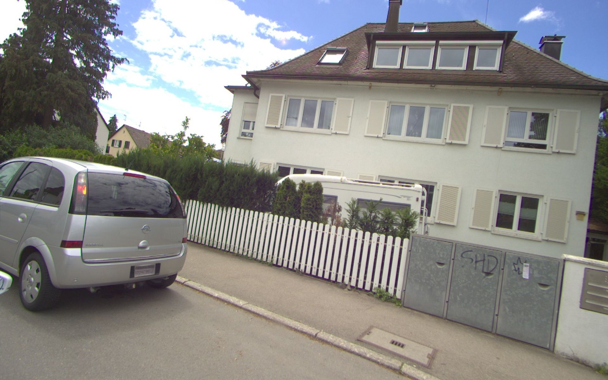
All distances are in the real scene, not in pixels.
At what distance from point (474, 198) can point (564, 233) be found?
2.90 m

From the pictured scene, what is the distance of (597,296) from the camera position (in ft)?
13.1

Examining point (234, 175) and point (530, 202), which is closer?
point (234, 175)

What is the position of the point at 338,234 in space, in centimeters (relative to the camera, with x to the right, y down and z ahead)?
(67, 68, 619)

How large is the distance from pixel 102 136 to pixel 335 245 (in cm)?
4593

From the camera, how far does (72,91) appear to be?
16.7m

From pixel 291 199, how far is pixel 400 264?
2.74 m

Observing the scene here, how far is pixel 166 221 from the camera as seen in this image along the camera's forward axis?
12.9ft

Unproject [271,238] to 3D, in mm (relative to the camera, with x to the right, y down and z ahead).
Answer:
(-771, 892, 7184)

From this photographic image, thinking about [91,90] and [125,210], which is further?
[91,90]

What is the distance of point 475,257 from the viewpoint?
15.8 feet

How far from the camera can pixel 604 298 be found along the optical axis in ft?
13.0

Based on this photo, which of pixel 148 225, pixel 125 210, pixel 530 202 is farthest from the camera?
pixel 530 202

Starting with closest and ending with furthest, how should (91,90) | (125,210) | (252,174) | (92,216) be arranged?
(92,216)
(125,210)
(252,174)
(91,90)

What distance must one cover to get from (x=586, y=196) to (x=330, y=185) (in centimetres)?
857

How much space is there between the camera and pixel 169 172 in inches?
340

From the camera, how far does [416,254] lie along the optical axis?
17.2 ft

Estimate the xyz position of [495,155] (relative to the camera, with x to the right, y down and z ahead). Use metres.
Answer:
(6.79, -1.46, 11.15)

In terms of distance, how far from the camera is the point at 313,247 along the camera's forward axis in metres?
6.30

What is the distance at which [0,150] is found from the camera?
14.6m

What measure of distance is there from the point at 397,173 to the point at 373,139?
1.63 meters

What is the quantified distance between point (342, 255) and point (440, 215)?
6765 mm

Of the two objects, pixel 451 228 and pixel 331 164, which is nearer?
pixel 451 228
